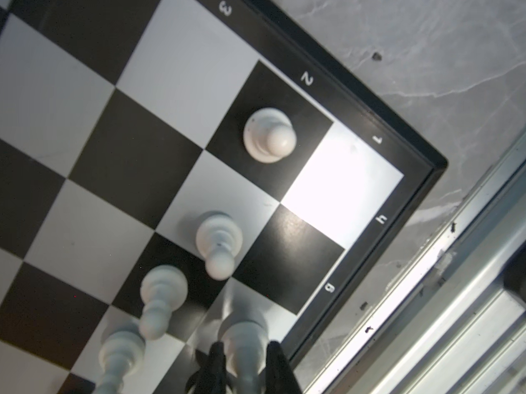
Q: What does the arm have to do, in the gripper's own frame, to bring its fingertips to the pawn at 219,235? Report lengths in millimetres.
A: left by 8, up by 37, forward by 15
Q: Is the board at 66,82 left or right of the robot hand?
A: left
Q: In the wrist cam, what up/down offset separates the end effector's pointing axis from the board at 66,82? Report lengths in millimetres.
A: up by 79
